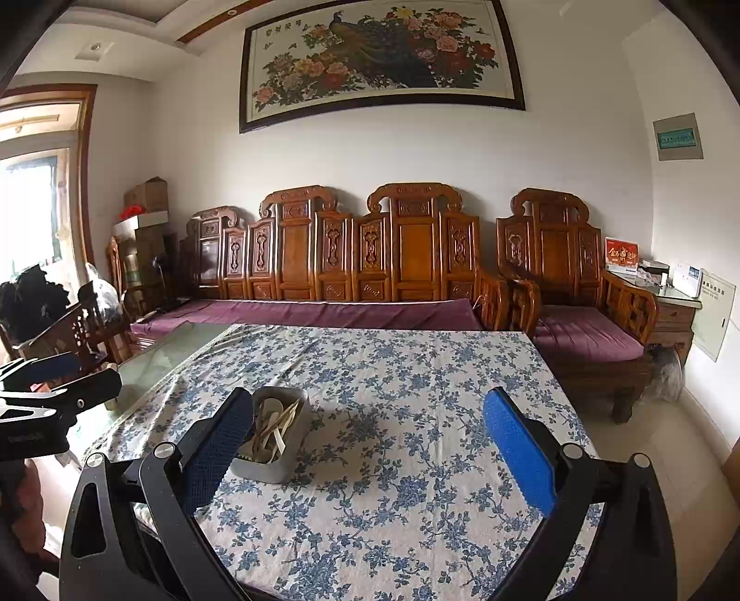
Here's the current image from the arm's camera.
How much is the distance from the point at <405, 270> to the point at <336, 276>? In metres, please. 0.39 m.
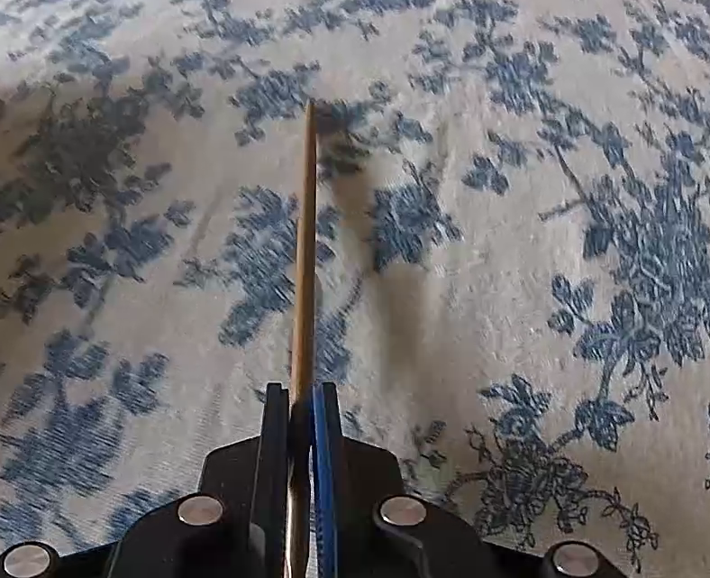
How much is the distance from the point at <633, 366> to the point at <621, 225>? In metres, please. 0.06 m.
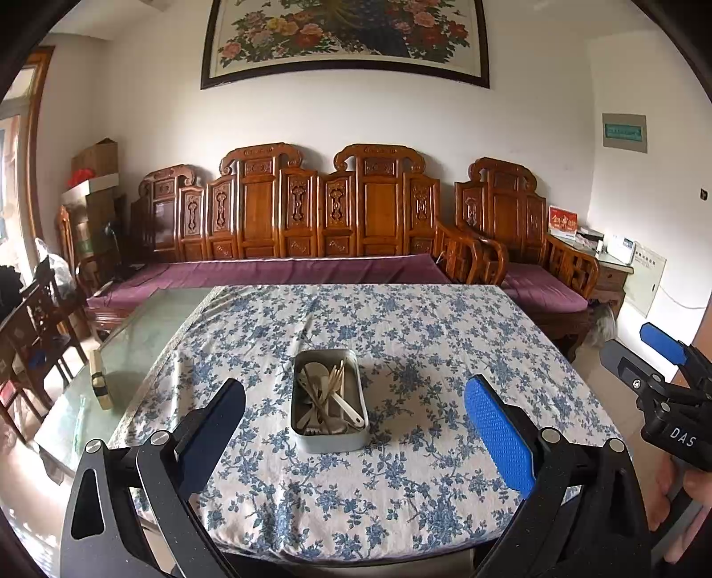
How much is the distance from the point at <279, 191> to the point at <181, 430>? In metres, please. 1.57 m.
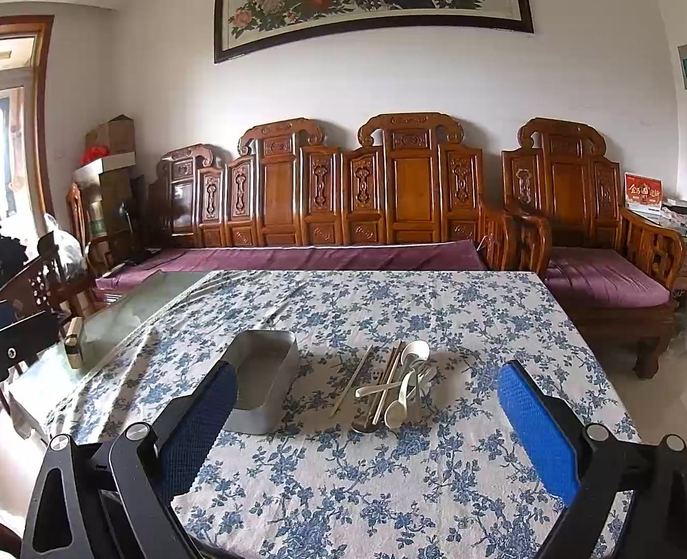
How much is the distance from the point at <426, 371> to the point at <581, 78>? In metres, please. 1.71 m.
